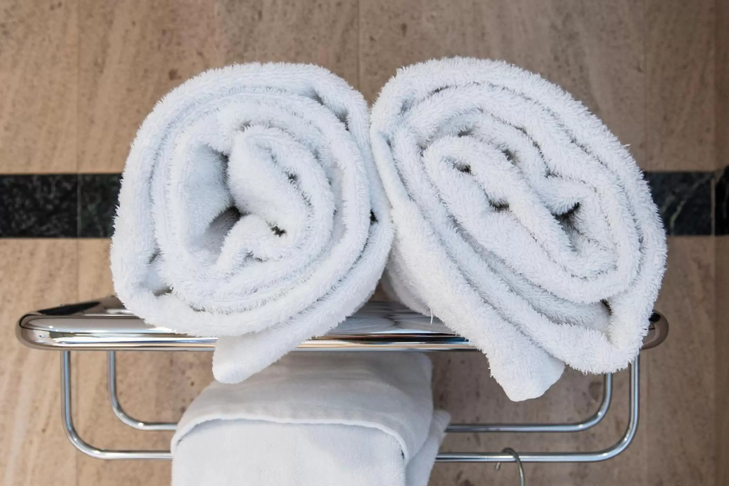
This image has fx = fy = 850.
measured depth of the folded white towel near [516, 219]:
0.62 m
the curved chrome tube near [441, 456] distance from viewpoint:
0.81 m
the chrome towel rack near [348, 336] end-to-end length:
0.50 m
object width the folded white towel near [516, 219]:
0.26 m
